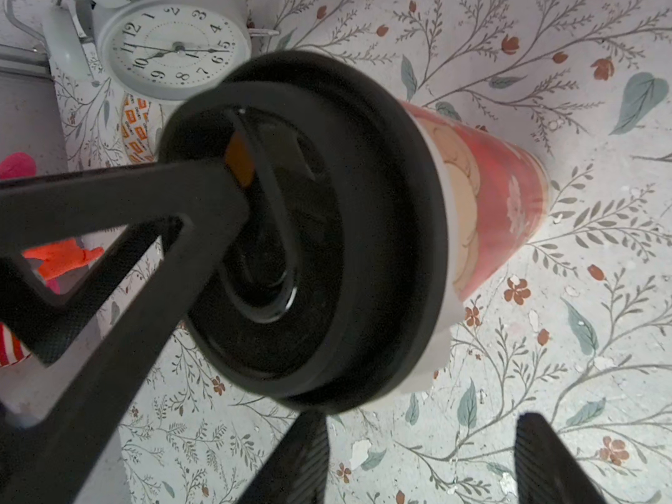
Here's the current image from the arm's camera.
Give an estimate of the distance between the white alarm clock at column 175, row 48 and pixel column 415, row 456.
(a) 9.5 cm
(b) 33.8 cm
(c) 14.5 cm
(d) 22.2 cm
b

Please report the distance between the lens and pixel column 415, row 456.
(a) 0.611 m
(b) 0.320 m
b

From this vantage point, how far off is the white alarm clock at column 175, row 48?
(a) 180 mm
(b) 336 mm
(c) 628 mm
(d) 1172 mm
b

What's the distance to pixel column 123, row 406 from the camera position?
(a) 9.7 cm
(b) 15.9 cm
a

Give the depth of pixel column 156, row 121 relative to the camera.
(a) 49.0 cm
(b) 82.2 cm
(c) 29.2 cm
a

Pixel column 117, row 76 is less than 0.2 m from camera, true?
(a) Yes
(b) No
b

